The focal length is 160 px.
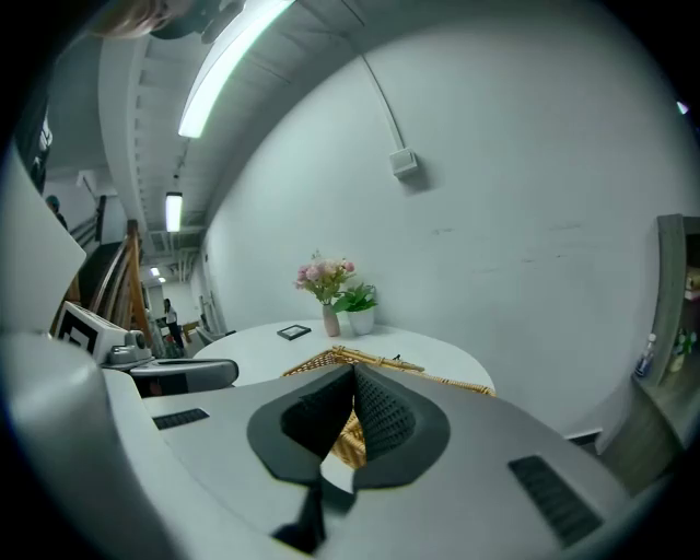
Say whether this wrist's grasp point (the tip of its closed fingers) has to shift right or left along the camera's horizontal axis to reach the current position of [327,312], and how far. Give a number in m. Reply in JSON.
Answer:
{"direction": "left", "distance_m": 0.092}

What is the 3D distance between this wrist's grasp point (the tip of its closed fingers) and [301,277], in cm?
51.8

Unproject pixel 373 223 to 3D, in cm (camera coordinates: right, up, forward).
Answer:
(8.7, 25.0, 65.1)

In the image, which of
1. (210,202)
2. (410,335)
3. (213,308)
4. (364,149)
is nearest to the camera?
(410,335)

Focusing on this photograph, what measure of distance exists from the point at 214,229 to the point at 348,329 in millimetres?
2728

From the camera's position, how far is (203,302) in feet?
10.95

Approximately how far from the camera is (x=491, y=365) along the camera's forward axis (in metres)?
0.47

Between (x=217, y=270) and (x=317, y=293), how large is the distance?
2.59m

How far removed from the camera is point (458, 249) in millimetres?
494

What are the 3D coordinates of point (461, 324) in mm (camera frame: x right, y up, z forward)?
(387, -141, 520)

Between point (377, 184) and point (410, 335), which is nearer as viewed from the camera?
point (410, 335)

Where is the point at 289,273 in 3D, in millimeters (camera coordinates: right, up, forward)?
(-408, 69, 1030)

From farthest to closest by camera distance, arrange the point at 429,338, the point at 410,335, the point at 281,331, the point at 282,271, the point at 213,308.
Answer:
the point at 213,308 > the point at 282,271 > the point at 281,331 > the point at 410,335 > the point at 429,338

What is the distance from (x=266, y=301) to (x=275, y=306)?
0.492ft

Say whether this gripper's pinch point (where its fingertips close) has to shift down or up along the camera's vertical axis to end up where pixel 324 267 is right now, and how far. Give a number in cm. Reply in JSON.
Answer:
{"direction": "up", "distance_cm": 11.3}

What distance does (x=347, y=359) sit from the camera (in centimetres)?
31.9

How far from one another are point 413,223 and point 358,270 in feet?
1.00

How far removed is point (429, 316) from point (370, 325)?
225 millimetres

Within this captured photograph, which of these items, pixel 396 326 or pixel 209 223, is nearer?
pixel 396 326

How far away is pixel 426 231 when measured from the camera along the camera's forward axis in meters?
0.55

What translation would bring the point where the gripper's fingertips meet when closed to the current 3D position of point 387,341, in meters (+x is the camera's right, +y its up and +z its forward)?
(0.124, -0.137, 0.420)

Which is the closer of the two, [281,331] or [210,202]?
[281,331]

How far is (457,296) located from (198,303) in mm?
5271

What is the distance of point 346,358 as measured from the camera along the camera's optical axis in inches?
12.69

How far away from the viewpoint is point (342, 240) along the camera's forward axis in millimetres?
748

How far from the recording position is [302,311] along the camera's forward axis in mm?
1010

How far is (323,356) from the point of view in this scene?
13.27 inches
